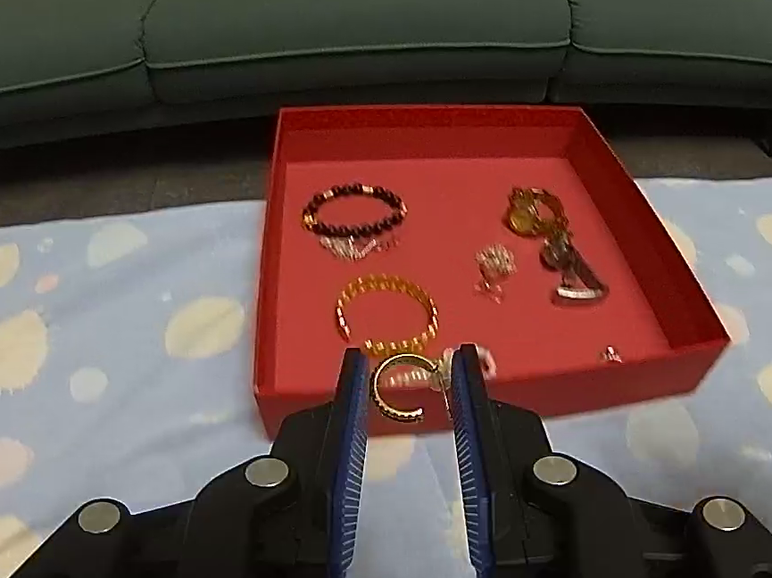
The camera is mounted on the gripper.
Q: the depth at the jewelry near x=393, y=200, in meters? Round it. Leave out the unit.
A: 0.39
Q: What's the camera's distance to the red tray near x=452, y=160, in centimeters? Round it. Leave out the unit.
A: 44
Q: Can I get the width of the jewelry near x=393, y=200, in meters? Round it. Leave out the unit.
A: 0.07
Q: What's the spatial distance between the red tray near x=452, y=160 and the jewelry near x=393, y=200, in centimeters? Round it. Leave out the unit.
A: 7
